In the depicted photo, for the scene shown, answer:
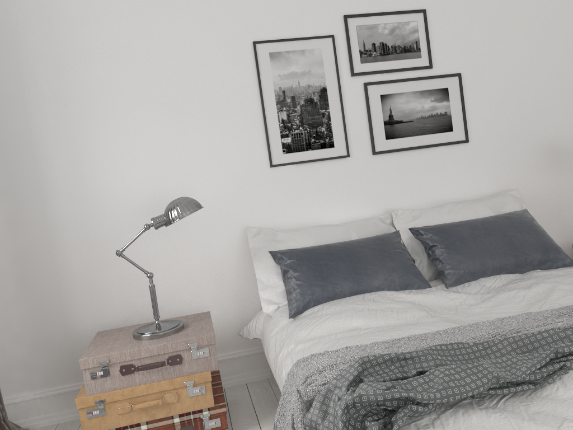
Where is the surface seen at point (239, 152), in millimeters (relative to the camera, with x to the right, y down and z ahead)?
(-304, -401, 3193)

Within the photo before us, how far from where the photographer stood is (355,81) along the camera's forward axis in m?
3.33

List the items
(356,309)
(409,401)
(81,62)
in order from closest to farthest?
(409,401), (356,309), (81,62)

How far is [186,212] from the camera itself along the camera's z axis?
8.37 feet

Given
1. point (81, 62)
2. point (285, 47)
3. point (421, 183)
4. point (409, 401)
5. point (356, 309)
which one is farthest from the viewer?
point (421, 183)

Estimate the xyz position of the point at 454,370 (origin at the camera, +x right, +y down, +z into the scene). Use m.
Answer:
(0.51, 0.47, 1.51)

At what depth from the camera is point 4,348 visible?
9.70 ft

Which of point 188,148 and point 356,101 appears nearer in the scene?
point 188,148

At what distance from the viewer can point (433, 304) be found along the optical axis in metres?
2.52

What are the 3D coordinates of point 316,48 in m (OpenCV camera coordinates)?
(0.20, -1.09, 3.27)

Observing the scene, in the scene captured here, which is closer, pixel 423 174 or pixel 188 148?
pixel 188 148

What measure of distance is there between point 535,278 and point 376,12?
198 centimetres

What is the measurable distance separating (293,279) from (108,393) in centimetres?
108

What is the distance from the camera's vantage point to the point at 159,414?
245 cm

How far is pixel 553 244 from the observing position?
9.53 ft

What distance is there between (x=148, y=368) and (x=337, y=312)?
963 mm

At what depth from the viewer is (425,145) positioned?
11.3 feet

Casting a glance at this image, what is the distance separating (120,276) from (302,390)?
178 cm

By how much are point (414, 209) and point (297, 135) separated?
0.97 metres

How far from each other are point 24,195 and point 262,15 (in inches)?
72.4

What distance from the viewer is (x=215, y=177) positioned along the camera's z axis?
3169mm

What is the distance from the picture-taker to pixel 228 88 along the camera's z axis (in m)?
3.17

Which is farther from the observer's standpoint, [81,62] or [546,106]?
[546,106]
